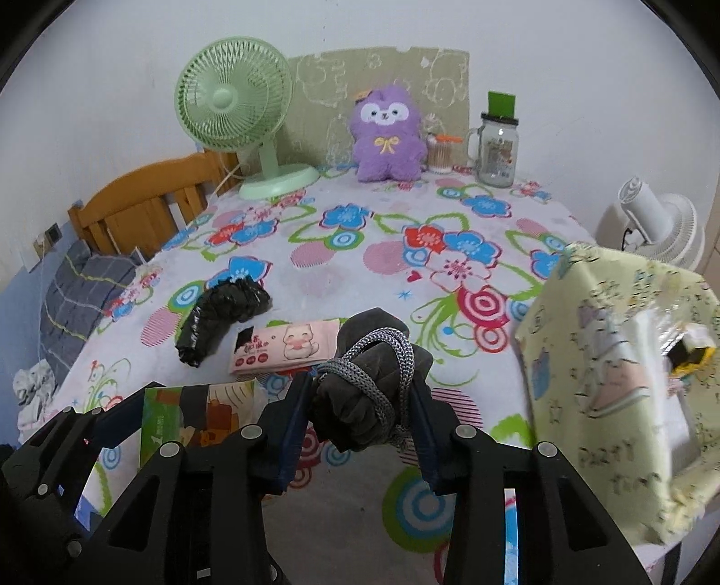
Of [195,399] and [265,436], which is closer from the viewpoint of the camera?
[265,436]

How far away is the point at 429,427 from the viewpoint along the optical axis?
7.9 cm

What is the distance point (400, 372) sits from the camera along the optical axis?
107 millimetres

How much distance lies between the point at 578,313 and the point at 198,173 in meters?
0.803

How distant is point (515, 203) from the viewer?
1.326 feet

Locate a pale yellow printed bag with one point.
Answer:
[624, 360]

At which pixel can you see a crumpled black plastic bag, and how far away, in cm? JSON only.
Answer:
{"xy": [220, 310], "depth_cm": 21.8}

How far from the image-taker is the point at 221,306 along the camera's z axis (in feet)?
0.717

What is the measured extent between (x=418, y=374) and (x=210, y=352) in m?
0.192

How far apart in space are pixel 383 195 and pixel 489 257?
21.8 centimetres

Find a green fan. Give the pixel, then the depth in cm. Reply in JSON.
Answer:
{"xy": [233, 101], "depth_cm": 32.8}

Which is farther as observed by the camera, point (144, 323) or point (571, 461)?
point (144, 323)

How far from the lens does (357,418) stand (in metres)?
0.095

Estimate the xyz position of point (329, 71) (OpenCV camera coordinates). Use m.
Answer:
(-0.065, -0.483, 0.465)

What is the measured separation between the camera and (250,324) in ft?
0.788

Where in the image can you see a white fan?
(654,219)

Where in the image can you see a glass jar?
(495, 151)

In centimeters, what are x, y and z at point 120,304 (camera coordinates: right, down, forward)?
(-34.1, 1.1, 28.9)

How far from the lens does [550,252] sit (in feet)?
0.956

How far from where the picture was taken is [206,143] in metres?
0.393

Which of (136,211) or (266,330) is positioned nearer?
(266,330)

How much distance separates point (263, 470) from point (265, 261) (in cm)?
28.1

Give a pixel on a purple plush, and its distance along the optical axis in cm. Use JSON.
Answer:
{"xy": [390, 133], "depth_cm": 44.6}
